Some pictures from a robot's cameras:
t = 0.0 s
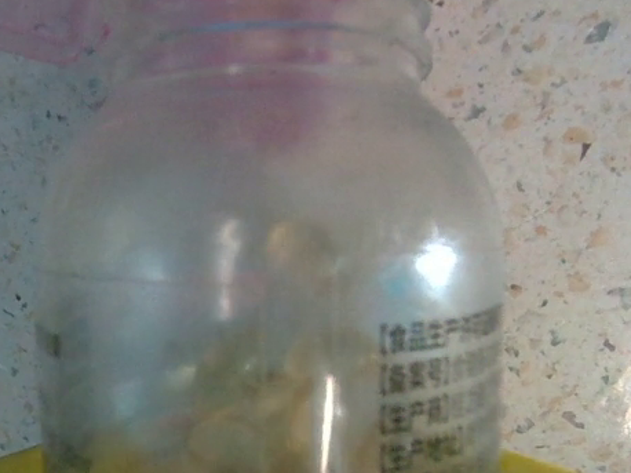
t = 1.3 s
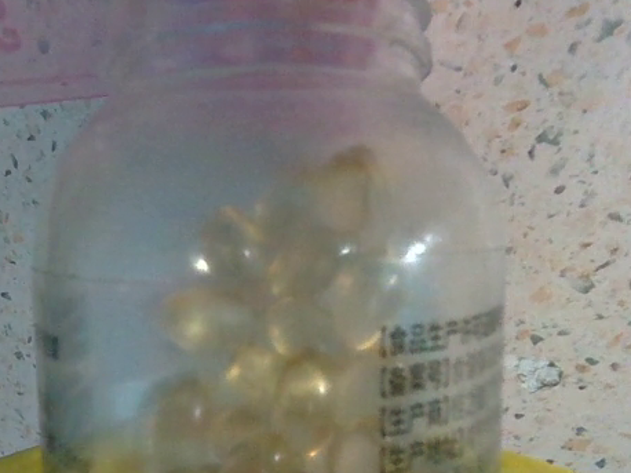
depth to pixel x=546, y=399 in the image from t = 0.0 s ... 11 cm
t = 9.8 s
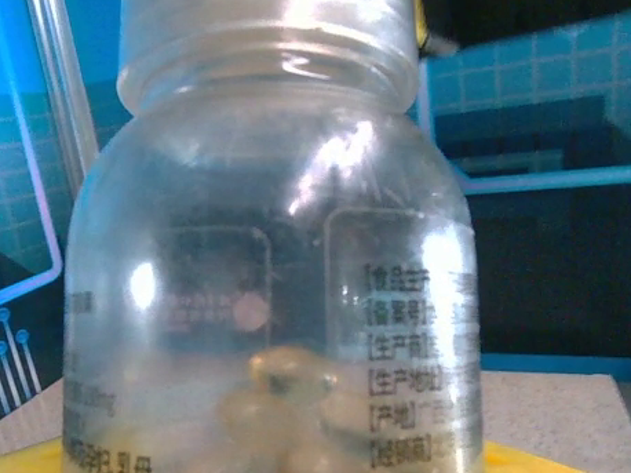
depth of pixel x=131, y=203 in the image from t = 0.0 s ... 5 cm
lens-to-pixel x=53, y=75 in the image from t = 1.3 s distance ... 12 cm
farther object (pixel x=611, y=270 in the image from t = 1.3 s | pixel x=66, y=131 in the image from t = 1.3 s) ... pixel x=66, y=131 in the image from t = 1.3 s
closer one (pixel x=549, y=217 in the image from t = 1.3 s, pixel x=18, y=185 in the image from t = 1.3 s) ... pixel x=549, y=217 in the image from t = 1.3 s
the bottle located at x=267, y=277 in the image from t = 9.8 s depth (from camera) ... 5 cm
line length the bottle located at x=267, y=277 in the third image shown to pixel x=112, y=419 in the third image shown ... 2 cm
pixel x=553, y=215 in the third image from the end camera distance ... 11 cm
